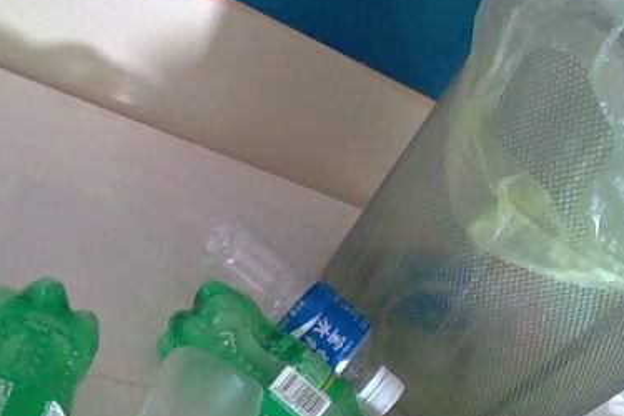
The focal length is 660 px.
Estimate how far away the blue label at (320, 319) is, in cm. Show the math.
True size: about 4.6 cm
Opposite edges: (298, 301), (357, 348)
Size in the image = sqrt((357 - 298)^2 + (348 - 301)^2) = 75 px
Depth = focal length * true size / size in the image = 660 * 4.6 / 75 = 40.5 cm
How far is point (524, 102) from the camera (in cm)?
33.7
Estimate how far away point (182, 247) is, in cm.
48.9
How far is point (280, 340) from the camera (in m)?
0.377
